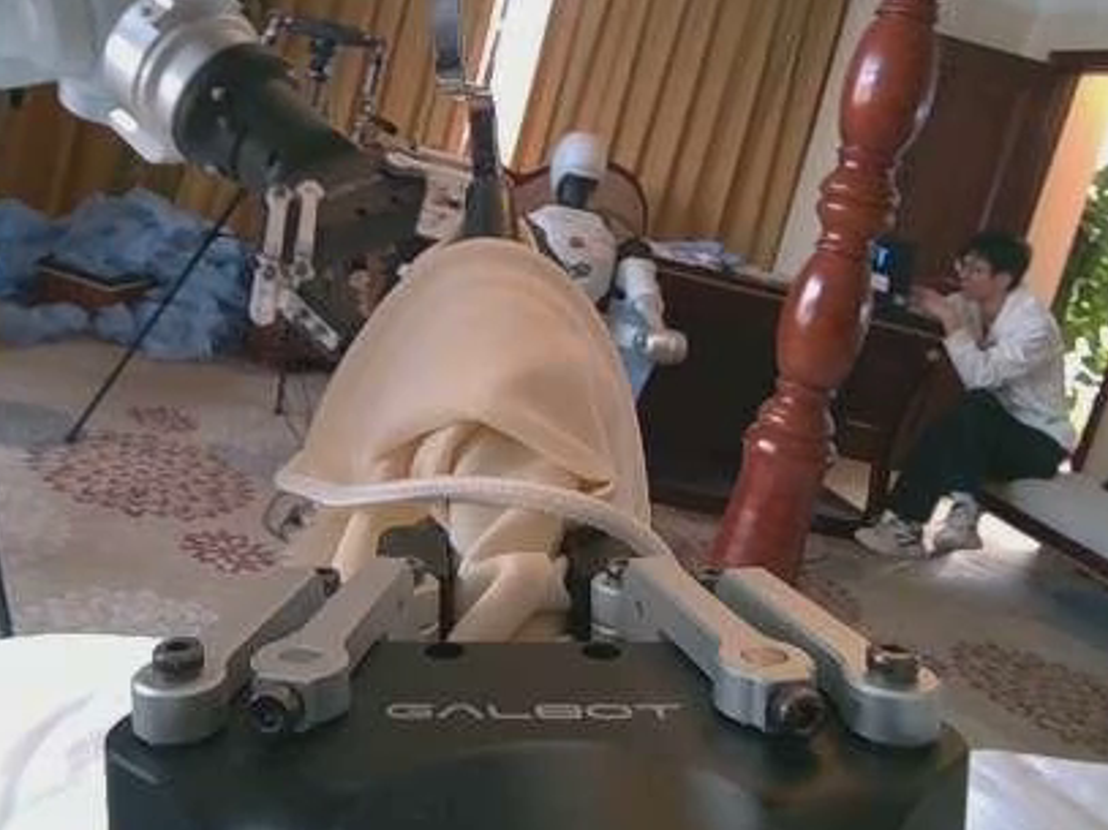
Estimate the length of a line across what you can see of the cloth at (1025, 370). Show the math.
Real size ~ 37.2 cm
Opposite edges: (961, 379), (1063, 366)
Size in the image = sqrt((1063 - 961)**2 + (379 - 366)**2) = 103 px
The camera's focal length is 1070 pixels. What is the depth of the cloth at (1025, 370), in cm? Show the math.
Depth = focal length * real size / size in the image = 1070 * 37.2 / 103 = 386.4 cm
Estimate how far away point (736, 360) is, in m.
3.60
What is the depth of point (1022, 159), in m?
4.95
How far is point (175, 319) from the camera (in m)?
3.71
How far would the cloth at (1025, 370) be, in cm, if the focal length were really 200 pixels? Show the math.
Depth = focal length * real size / size in the image = 200 * 37.2 / 103 = 72.2 cm
